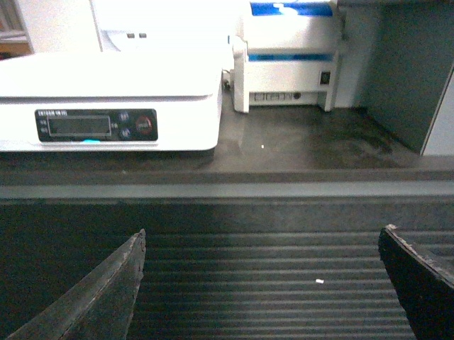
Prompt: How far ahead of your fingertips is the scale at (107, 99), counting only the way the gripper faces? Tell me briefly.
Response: To be level with the scale at (107, 99), the gripper must still advance 22.4 cm.

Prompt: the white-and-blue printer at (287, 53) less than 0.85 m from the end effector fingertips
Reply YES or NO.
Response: YES.

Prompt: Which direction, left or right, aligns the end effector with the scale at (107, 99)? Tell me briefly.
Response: In this image, the scale at (107, 99) sits on the gripper's left.

